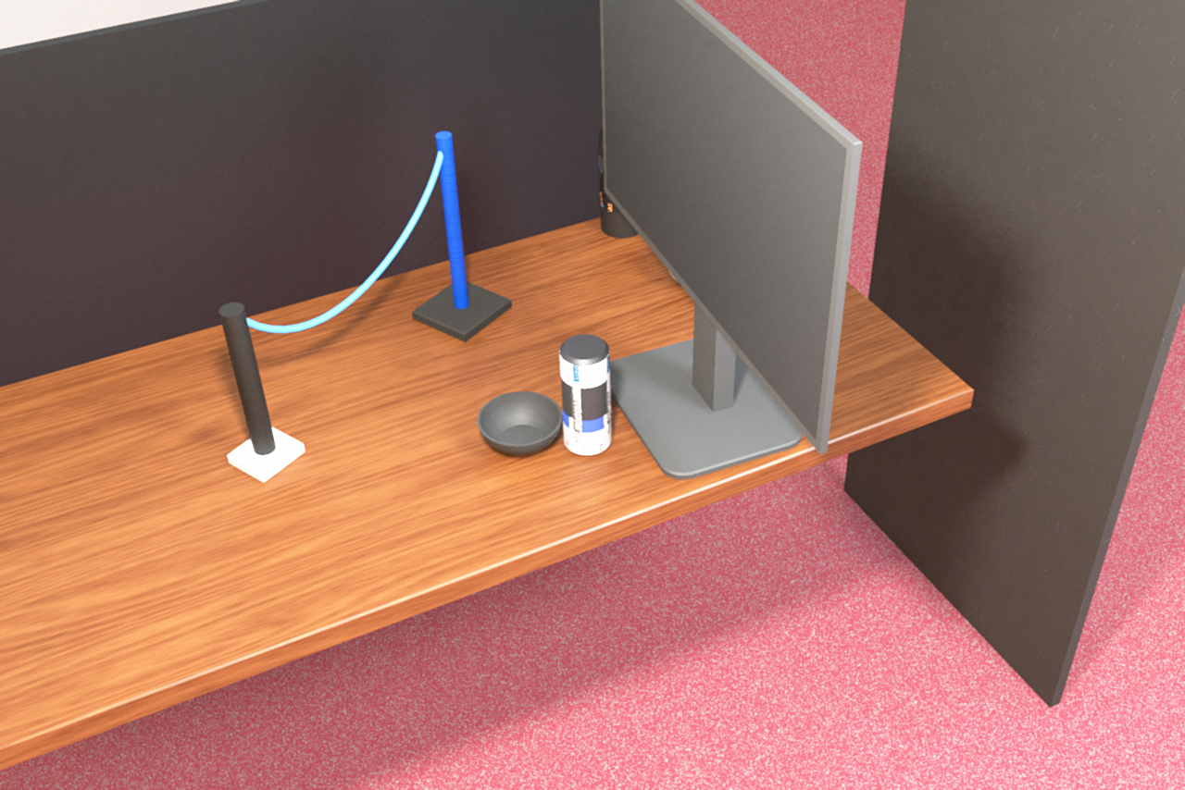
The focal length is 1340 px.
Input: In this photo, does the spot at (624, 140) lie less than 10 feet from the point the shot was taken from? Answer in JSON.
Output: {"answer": true}
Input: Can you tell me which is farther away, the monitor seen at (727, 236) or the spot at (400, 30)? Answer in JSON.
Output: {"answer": "spot at (400, 30)"}
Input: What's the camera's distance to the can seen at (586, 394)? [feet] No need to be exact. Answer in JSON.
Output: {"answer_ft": 5}
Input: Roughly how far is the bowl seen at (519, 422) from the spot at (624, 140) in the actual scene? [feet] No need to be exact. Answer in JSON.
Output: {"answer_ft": 1}
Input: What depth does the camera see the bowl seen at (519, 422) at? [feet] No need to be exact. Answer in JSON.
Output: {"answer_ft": 5}
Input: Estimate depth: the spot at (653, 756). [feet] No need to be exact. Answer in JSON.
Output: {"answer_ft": 7}
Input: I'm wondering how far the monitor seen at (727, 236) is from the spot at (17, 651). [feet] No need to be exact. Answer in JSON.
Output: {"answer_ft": 3}
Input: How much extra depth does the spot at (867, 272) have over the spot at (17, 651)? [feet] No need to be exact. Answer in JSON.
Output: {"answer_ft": 6}
